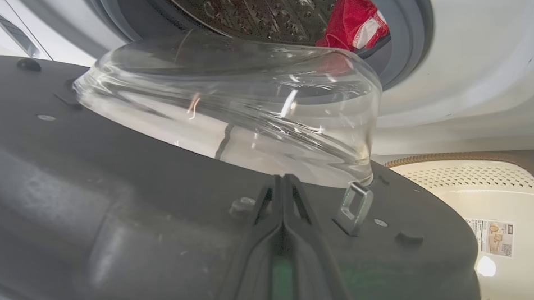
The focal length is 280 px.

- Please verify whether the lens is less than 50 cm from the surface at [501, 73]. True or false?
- true
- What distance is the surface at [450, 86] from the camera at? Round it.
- Maybe 27 cm.
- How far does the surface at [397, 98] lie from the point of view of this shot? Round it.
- About 33 cm from the camera.
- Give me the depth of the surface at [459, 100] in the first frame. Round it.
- Approximately 29 cm.
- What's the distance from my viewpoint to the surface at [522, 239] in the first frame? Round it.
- About 40 cm.
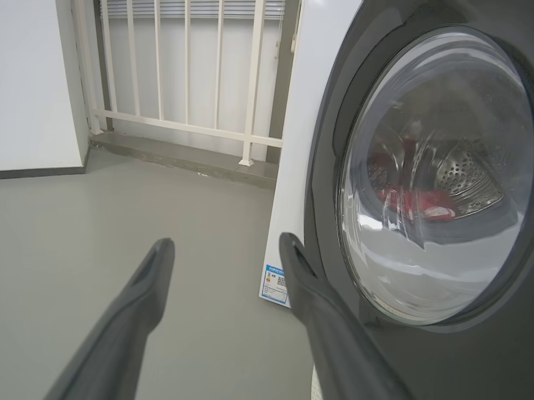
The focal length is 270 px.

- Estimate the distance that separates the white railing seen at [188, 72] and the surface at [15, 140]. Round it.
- It's about 85 cm.
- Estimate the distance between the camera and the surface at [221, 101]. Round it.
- It's 131 cm away.
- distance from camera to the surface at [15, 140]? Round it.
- 109 cm.
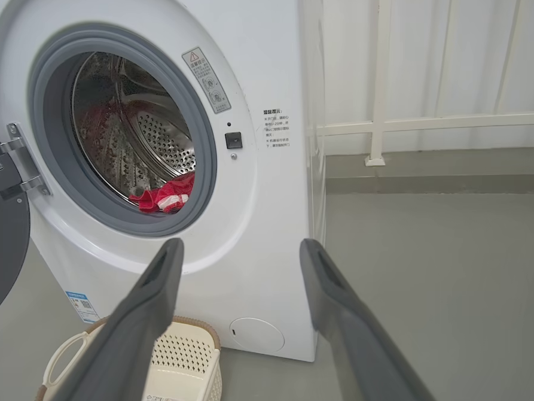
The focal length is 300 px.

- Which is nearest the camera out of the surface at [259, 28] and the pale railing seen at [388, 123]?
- the surface at [259, 28]
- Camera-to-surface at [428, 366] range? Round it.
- It's roughly 54 cm from the lens.
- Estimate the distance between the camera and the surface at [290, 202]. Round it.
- 38 cm from the camera.
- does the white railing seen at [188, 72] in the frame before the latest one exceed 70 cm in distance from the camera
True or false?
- true
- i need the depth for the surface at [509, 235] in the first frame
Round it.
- Around 41 cm.
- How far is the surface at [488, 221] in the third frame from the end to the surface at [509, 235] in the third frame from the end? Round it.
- Roughly 4 cm in a straight line.
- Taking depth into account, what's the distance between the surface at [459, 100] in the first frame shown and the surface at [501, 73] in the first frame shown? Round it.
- It comes to 8 cm.
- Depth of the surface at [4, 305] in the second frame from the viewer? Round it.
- Maybe 56 cm.
